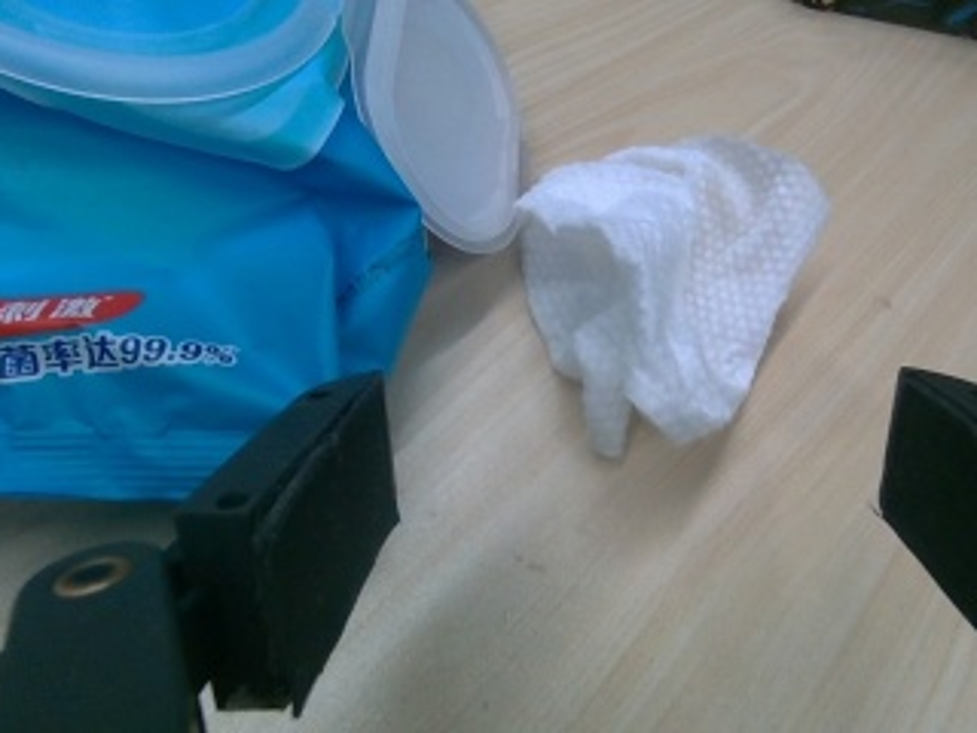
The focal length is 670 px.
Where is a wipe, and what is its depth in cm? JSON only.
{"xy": [667, 230], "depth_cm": 16.4}
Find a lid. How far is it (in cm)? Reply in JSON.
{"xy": [432, 83], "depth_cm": 17.5}
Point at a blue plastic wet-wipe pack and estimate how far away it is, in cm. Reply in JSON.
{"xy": [166, 282], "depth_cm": 13.1}
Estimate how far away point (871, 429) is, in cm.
19.5
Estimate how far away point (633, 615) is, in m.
0.155
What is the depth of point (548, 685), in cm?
14.4
